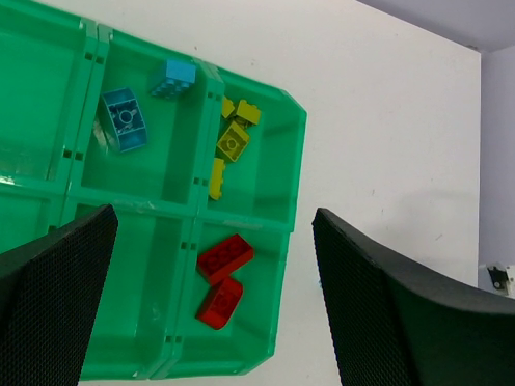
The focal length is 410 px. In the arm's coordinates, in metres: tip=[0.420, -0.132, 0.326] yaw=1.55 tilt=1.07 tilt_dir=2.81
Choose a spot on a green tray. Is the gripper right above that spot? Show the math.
Green tray: pixel (5, 156)
Going straight down, the gripper lands at: (78, 207)
Gap right in the image ≈ -0.070 m
Gap up in the image ≈ 0.049 m
Image right, in the arm's axes = (cos(yaw), sin(yaw)) = (cos(1.55), sin(1.55)) = (0.021, 1.000)
Image up, in the arm's axes = (-sin(yaw), cos(yaw)) = (-1.000, 0.021)
Move = gap right × image right + gap up × image up = -0.070 × (0.021, 1.000) + 0.049 × (-1.000, 0.021) = (-0.050, -0.069) m
New position = tip + move = (0.420, -0.132) + (-0.050, -0.069) = (0.370, -0.201) m
Distance to move = √((-0.050)² + (-0.069)²) = 0.085 m
Lined up (within 0.02 m)? 0.085 ≥ 0.02, so no
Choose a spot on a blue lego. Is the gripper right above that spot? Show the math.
Blue lego: pixel (173, 78)
Going straight down, the gripper lands at: (78, 207)
Gap right in the image ≈ 0.074 m
Gap up in the image ≈ 0.131 m
Image right, in the arm's axes = (cos(yaw), sin(yaw)) = (cos(1.55), sin(1.55)) = (0.021, 1.000)
Image up, in the arm's axes = (-sin(yaw), cos(yaw)) = (-1.000, 0.021)
Move = gap right × image right + gap up × image up = 0.074 × (0.021, 1.000) + 0.131 × (-1.000, 0.021) = (-0.129, 0.077) m
New position = tip + move = (0.420, -0.132) + (-0.129, 0.077) = (0.291, -0.055) m
Distance to move = √((-0.129)² + 0.077²) = 0.150 m
Lined up (within 0.02 m)? 0.150 ≥ 0.02, so no
